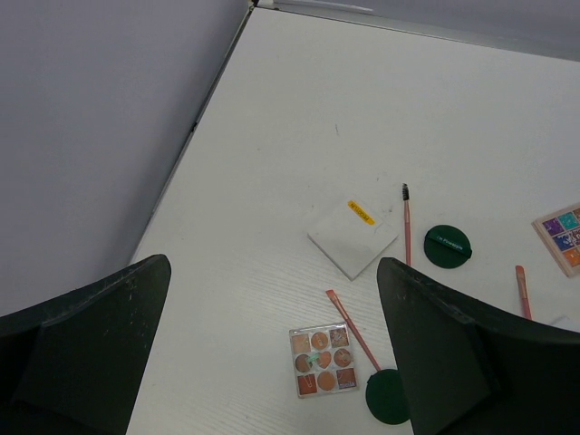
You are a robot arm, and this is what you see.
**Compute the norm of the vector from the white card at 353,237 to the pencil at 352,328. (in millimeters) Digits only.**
102

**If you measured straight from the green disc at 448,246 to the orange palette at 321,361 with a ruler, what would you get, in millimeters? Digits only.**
192

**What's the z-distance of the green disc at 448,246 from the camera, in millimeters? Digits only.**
402

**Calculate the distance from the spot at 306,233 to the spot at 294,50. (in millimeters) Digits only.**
295

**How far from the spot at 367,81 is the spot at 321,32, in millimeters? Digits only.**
119

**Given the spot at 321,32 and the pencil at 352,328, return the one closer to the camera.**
pencil at 352,328

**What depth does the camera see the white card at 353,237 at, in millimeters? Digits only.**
415

